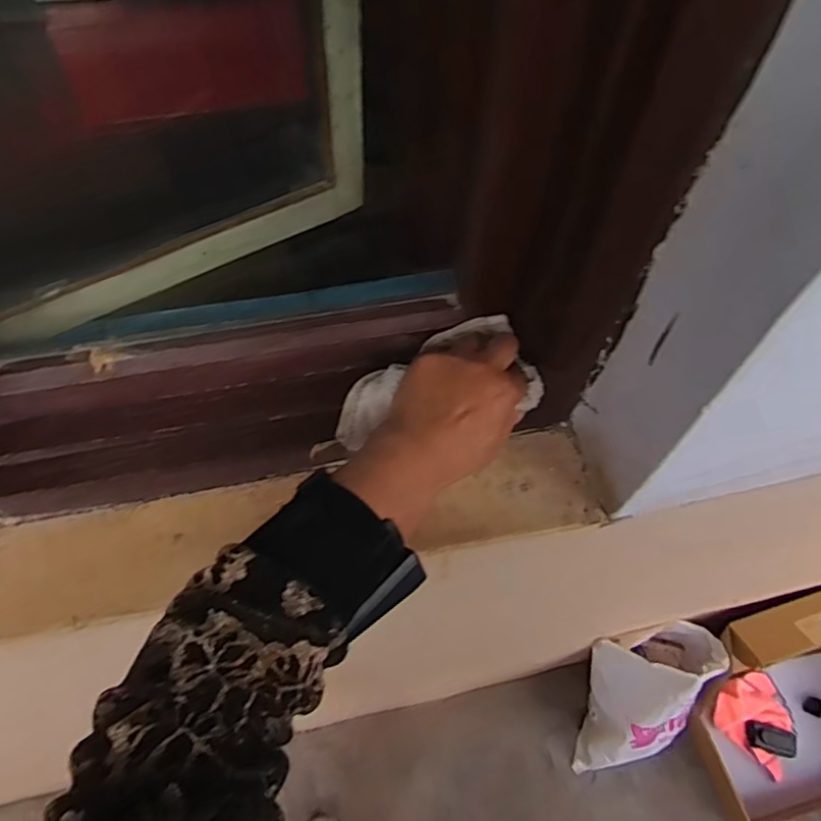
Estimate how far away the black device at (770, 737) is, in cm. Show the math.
Opposite edges: (745, 730), (797, 748)
Actual size ≈ 11.3 cm
Size in pixels = sqrt((797 - 745)^2 + (748 - 730)^2) = 55 px
Focal length ≈ 610 px
Distance from the camera = focal length * actual size / size in pixels = 610 * 11.3 / 55 = 125.3 cm
